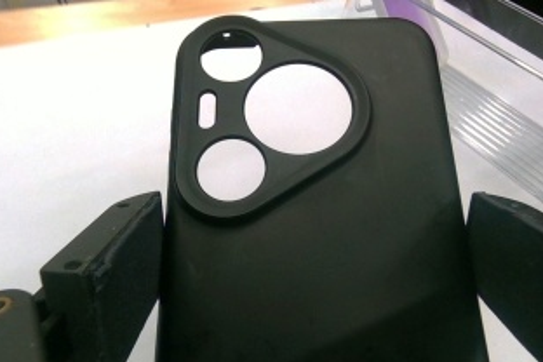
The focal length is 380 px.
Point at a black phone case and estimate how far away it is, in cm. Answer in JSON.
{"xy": [319, 314], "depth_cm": 7.7}
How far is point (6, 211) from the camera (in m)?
0.21
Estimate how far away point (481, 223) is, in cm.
8.4
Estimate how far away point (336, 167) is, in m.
0.09
